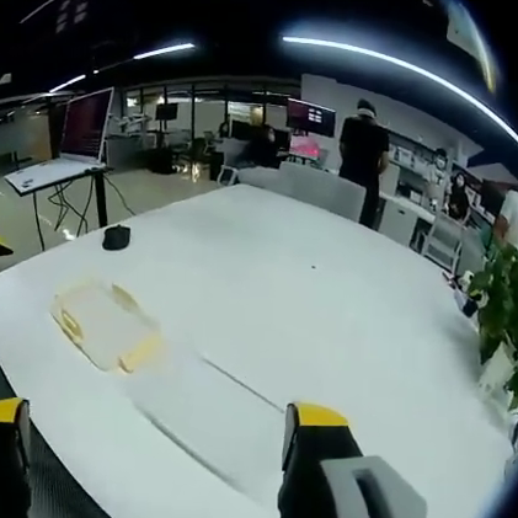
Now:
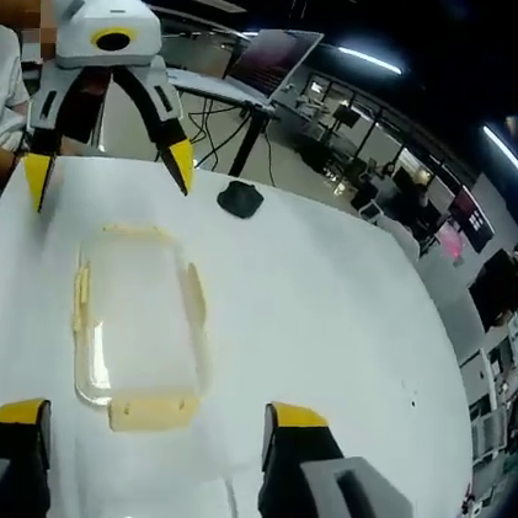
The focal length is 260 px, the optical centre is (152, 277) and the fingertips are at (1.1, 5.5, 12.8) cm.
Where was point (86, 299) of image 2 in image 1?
[76, 325]
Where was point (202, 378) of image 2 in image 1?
[154, 329]
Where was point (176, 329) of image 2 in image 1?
[126, 317]
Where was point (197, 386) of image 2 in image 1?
[154, 333]
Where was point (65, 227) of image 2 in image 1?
[28, 311]
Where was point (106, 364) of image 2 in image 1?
[103, 348]
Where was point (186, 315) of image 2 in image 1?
[126, 309]
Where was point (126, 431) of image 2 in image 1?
[134, 369]
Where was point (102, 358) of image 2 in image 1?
[99, 347]
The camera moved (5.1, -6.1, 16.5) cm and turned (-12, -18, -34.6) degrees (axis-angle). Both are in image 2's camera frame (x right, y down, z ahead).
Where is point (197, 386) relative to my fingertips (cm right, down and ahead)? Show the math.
Match in image 1: (154, 333)
Lens distortion: too large to triangulate
Depth ≈ 19.4 cm
Right of the camera ≈ 3.6 cm
Down from the camera ≈ 8.8 cm
From the fingertips = (right, down, depth) − fingertips = (3.6, 8.8, 19.4) − (1.1, 5.5, 12.8) = (2.5, 3.3, 6.6) cm
Between the fingers? no
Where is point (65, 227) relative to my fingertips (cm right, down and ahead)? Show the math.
Match in image 1: (28, 311)
Lens distortion: too large to triangulate
Depth ≈ 27.4 cm
Right of the camera ≈ -9.7 cm
Down from the camera ≈ -5.6 cm
From the fingertips = (right, down, depth) − fingertips = (-9.7, -5.6, 27.4) − (1.1, 5.5, 12.8) = (-10.8, -11.1, 14.6) cm
Between the fingers? no
